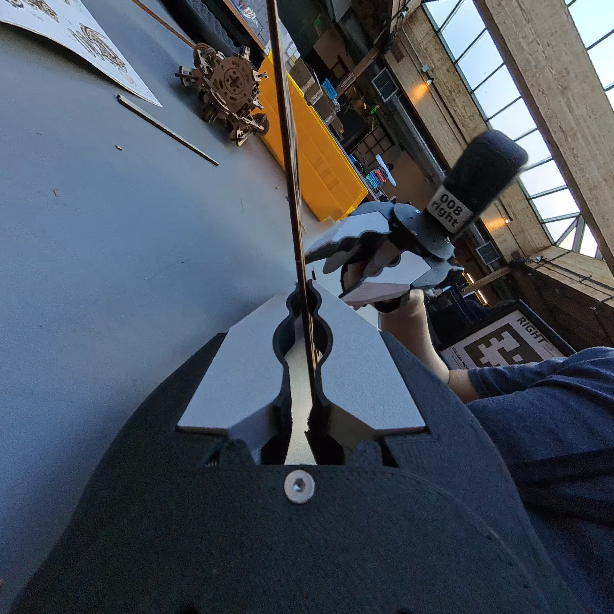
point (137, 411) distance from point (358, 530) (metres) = 0.060
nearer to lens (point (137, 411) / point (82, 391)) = point (137, 411)
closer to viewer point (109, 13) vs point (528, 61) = point (109, 13)
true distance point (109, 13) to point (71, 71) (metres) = 0.172
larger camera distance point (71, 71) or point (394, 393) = point (71, 71)
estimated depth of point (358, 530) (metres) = 0.045
